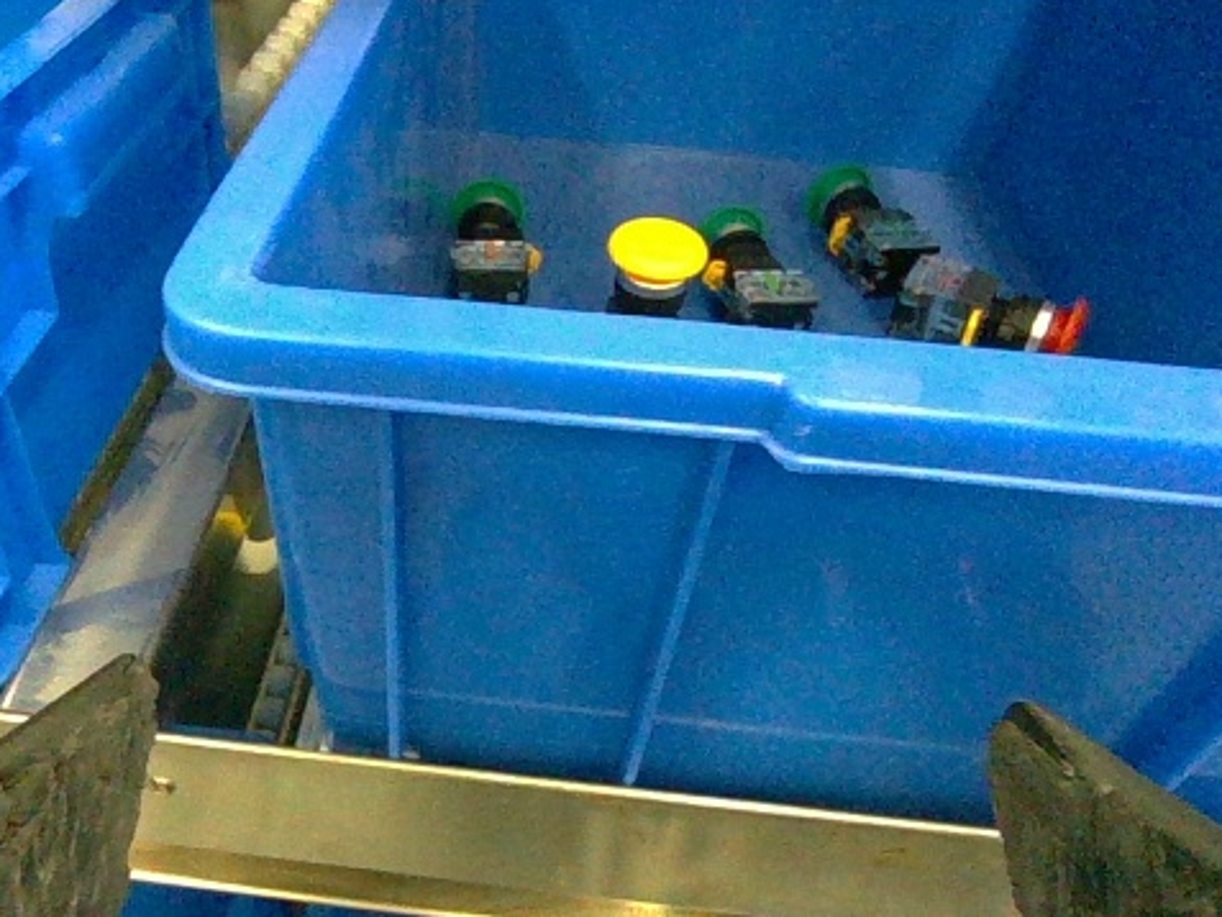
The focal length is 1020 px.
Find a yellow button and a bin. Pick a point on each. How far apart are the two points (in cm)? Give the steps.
Yellow button: at (651, 249), depth ≈ 42.0 cm
Bin: at (692, 551), depth ≈ 21.4 cm
Difference in the image plane ≈ 11.3 cm
Depth difference = 42.0 - 21.4 = 20.6 cm
Straight-line distance = √(difference in the image plane² + depth difference²) = √(11.3² + 20.6²) = 23.5 cm
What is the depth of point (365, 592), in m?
0.241
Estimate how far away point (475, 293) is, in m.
0.484
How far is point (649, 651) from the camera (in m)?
0.242
